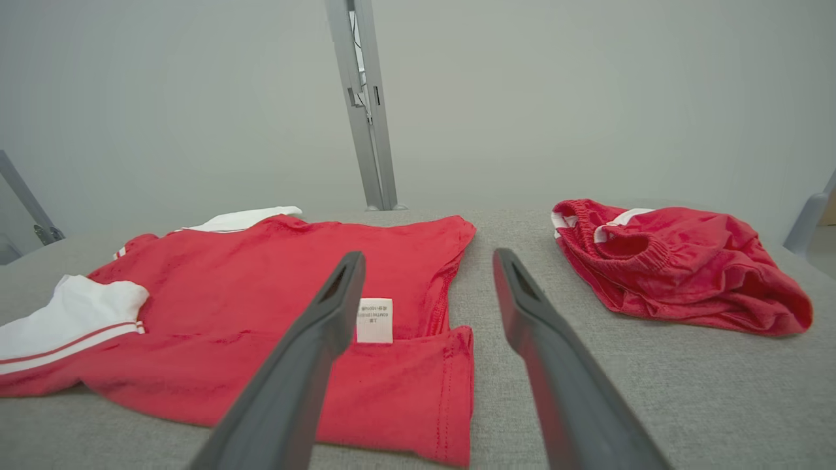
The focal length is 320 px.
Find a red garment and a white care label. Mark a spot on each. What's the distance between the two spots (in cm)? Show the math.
Red garment: pixel (675, 263), depth ≈ 22.0 cm
White care label: pixel (375, 307), depth ≈ 23.2 cm
Offset in the image plane ≈ 21.0 cm
Depth offset = 23.2 - 22.0 = 1.2 cm
Total distance = √(offset in the image plane² + depth offset²) = √(21.0² + 1.2²) = 21.0 cm
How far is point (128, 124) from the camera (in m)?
0.732
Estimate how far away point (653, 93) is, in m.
0.599
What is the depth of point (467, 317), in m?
0.261
